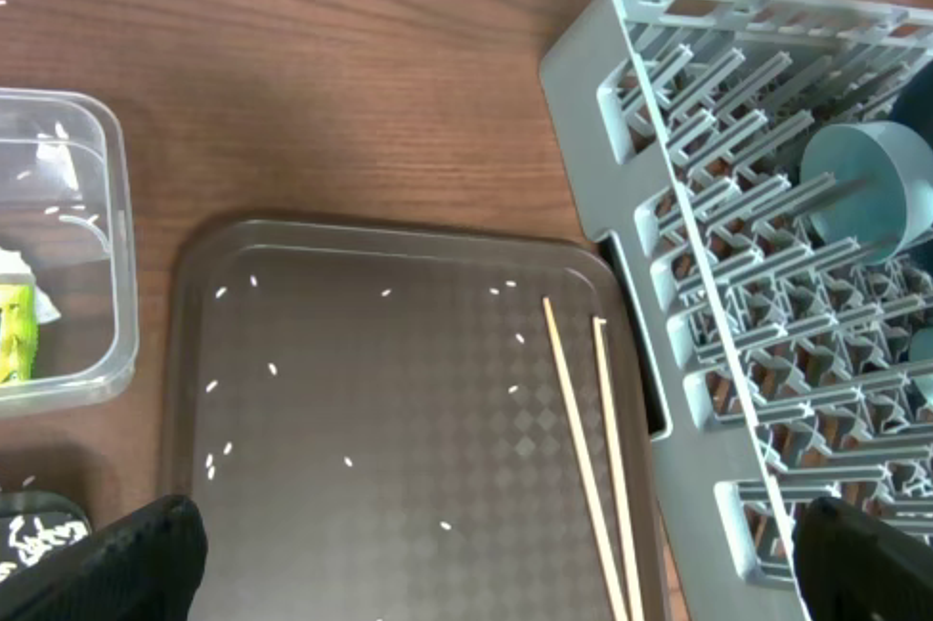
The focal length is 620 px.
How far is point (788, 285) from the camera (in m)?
0.529
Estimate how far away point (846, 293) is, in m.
0.558
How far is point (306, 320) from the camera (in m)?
0.374
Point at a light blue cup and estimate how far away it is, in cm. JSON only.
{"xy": [878, 159], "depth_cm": 46.1}
